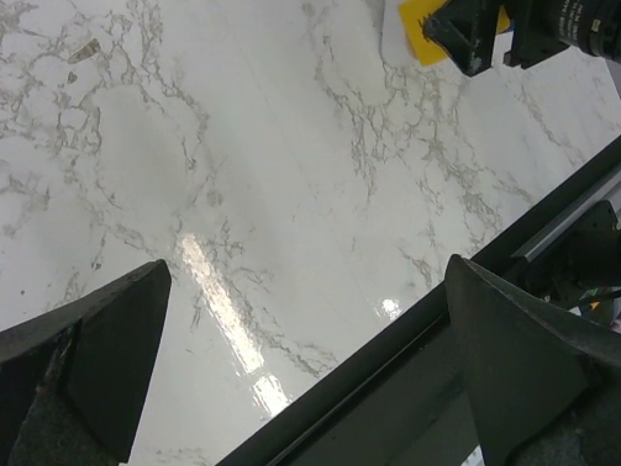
<question>How far apart are the point at (253, 80) and the point at (389, 422) in real space, point to point in inches? Leave out the unit.</question>
<answer>12.1</answer>
<question>Tell me if the point at (604, 104) is beyond 40 inches from the camera.</question>
<answer>No</answer>
<question>Please compute the straight-line distance between the point at (383, 369) and the point at (220, 356). (Unit: inches) Leave out the unit.</question>
<answer>5.9</answer>
<question>the depth at the point at (220, 356) in inches? Leave out the unit.</question>
<answer>14.0</answer>
<question>I want to know how far the point at (383, 369) is from the camera. (Unit: inches) Leave out the unit.</question>
<answer>16.8</answer>
<question>So is the point at (457, 249) further from the camera than 10 inches, would you say?</question>
<answer>Yes</answer>
<question>Under 12 inches from the camera, the point at (253, 80)?</question>
<answer>No</answer>
